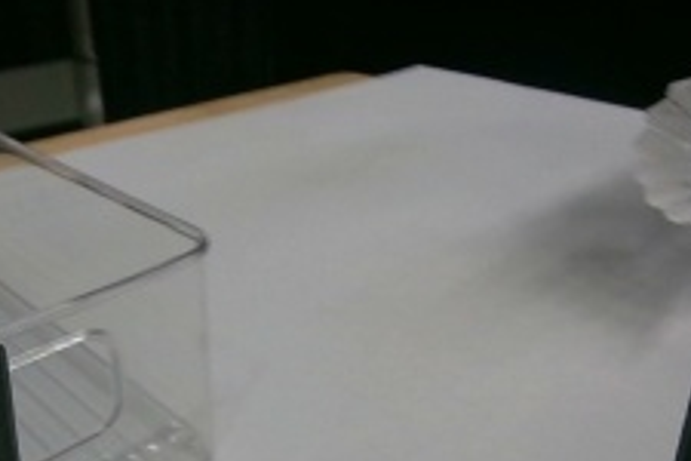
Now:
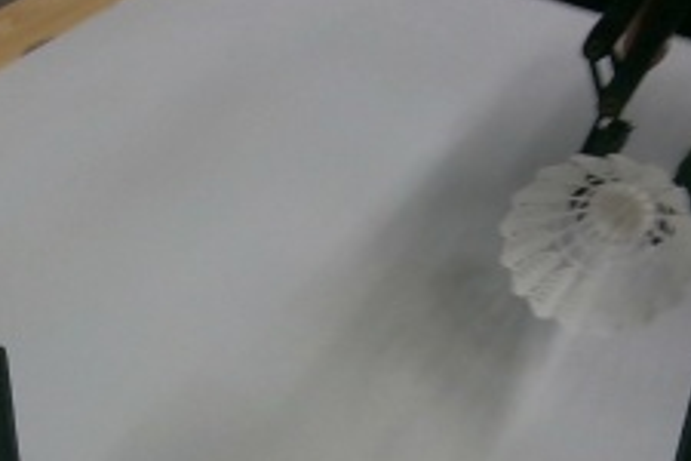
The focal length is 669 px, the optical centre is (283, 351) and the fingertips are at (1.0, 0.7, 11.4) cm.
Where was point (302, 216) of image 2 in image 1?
[450, 208]
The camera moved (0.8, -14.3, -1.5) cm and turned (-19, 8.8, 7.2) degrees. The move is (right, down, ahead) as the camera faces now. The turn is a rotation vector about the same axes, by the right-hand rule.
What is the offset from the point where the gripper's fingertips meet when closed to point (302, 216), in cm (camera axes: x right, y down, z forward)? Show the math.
In image 1: (450, 208)
Lens distortion: small
Without the rotation = (450, 208) rotated by (19, -8.8, -7.2) degrees = (323, -61)
Shift in y = -61 - 216 = -277 px
Pixels from centre = -61 - 351 = -412 px
Depth = (focal length * move down - pixels from centre * move ahead) / shift = (669 * (-14.3) - (-412) * (-1.5)) / (-277) = (-9566.7 - 618) / (-277) = -10184.7 / (-277) = 36.8 cm
Right of the camera = (x - centre x) * depth / focal length = (302 - 283) * 36.8 / 669 = 1.0 cm
Down from the camera = (y - centre y) * depth / focal length = (216 - 351) * 36.8 / 669 = -7.4 cm
Offset = (right, down, depth) - fingertips = (1.0, -7.4, 36.8) - (1.0, 0.7, 11.4) = (0.0, -8.1, 25.4) cm
Between the fingers? no
